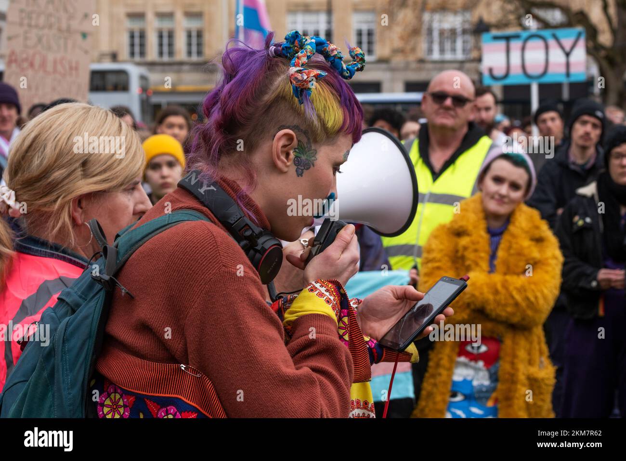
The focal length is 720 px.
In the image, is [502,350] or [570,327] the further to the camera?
[570,327]

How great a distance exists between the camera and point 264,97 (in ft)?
5.28

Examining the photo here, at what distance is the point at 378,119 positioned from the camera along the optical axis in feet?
24.3

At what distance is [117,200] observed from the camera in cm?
227

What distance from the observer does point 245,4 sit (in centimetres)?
630

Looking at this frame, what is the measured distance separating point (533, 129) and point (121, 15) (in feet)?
88.7

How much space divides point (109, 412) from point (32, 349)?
0.84 ft

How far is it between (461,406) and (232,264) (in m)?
2.54

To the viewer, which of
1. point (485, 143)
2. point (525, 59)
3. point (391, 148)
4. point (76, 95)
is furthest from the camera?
point (525, 59)

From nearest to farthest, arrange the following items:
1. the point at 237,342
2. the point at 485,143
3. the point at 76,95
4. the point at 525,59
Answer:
the point at 237,342
the point at 485,143
the point at 76,95
the point at 525,59

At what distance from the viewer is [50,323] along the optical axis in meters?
1.54

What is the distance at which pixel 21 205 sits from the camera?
2.20 m

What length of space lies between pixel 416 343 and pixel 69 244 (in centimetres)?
212

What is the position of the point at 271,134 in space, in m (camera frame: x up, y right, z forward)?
(0.21, -0.09, 1.60)

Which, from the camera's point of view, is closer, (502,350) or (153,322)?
(153,322)

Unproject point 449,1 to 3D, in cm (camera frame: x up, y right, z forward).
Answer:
(854, 507, 2688)

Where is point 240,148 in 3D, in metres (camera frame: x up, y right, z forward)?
(0.19, -0.16, 1.63)

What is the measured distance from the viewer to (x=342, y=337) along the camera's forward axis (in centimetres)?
171

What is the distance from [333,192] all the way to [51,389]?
77cm

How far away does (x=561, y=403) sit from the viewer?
15.0 feet

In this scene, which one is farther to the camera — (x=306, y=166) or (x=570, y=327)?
(x=570, y=327)

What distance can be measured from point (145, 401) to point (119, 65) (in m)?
23.9

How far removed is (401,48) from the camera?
82.1 feet
